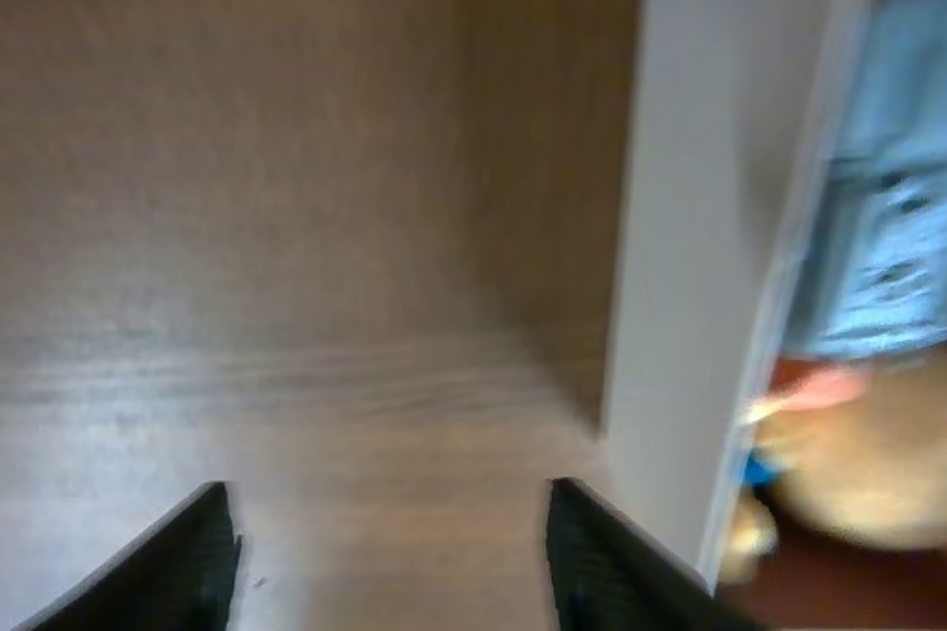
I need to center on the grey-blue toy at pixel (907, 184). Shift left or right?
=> Right
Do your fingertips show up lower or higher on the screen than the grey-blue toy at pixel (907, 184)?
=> Lower
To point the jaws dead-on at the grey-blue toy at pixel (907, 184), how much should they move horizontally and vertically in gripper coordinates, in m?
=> 0.106 meters right / 0.039 meters up
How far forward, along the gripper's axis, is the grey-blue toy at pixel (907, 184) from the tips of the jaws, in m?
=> 0.051 meters
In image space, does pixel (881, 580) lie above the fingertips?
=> No
